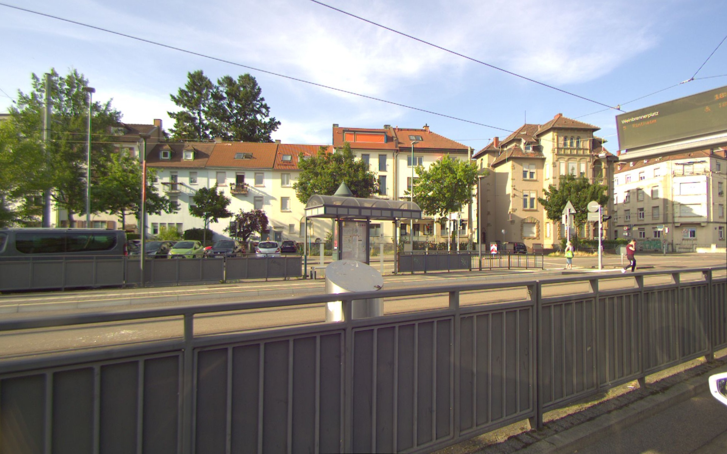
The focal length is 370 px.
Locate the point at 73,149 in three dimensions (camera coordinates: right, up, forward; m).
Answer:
(-26.19, 6.93, 33.37)

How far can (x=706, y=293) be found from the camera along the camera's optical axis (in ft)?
13.0

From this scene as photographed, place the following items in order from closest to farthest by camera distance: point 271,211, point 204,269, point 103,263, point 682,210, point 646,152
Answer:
point 646,152 → point 103,263 → point 204,269 → point 271,211 → point 682,210

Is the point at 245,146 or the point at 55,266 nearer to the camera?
the point at 55,266

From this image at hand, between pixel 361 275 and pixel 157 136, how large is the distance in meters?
46.7

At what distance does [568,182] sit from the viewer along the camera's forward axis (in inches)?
1554

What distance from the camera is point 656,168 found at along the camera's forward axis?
62.5 metres

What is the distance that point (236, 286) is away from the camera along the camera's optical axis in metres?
10.4

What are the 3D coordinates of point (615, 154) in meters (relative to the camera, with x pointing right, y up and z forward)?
(4.39, 1.27, 6.57)

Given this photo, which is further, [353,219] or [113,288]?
[353,219]

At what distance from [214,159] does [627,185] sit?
70510 millimetres

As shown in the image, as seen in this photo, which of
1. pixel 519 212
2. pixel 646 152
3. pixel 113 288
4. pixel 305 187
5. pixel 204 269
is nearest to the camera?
pixel 646 152

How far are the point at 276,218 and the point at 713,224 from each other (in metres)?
67.1

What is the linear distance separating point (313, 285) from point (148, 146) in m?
46.3

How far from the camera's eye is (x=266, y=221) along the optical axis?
153 ft

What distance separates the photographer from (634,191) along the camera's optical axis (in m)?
67.1

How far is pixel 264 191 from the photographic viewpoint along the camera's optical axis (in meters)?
46.6

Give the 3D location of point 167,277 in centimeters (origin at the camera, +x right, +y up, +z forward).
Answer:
(-628, -144, 1178)

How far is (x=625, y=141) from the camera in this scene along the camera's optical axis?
6404mm

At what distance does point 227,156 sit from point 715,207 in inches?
2929

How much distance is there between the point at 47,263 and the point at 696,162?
7881 centimetres

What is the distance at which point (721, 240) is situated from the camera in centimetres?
5194

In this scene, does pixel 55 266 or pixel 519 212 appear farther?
pixel 519 212
